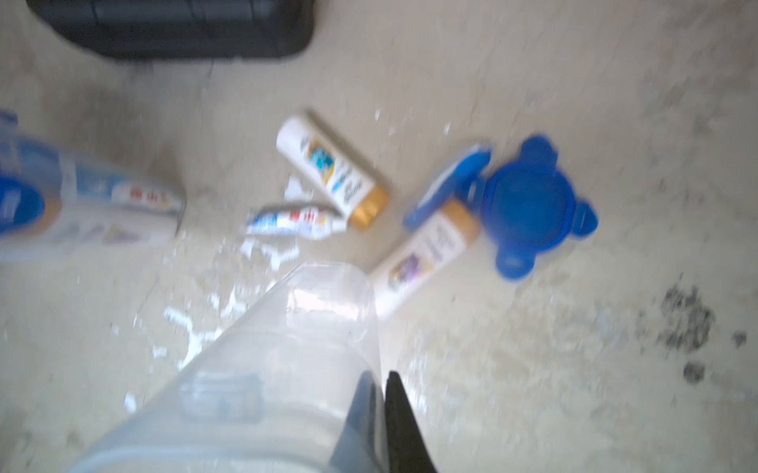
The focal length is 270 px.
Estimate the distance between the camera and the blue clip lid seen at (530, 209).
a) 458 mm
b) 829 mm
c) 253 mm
c)
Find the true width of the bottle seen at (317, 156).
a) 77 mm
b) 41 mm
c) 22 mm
b)
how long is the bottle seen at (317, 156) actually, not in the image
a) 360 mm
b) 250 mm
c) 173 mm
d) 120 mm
d)
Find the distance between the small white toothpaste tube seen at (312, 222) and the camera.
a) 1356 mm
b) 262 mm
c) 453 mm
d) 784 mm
b)
